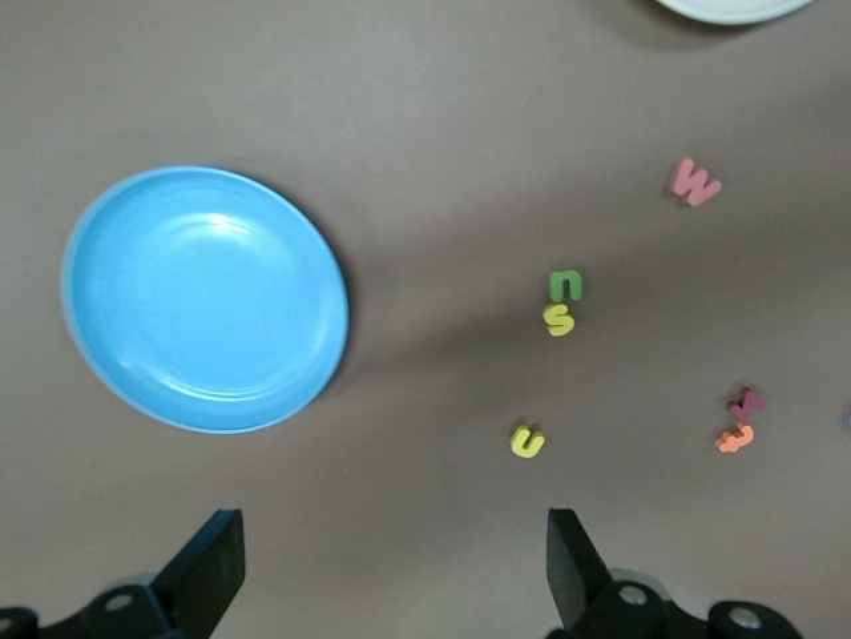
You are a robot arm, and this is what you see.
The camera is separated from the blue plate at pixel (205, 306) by 38.5 cm.
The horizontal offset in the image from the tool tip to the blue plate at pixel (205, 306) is 15.8 cm to the left.
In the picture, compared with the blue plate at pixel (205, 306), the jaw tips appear lower.
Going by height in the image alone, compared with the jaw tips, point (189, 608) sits lower.
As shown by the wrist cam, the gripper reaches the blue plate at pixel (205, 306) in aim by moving up.
